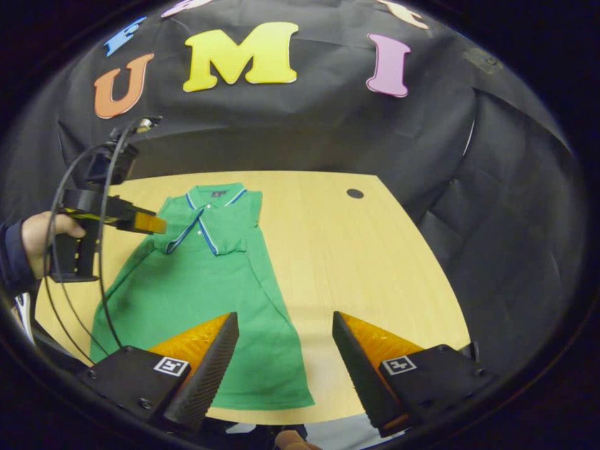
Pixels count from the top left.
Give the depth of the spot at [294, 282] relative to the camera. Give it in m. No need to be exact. approx. 0.34 m
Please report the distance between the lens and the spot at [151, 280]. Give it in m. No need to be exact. approx. 0.30 m
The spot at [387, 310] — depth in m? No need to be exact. approx. 0.30 m
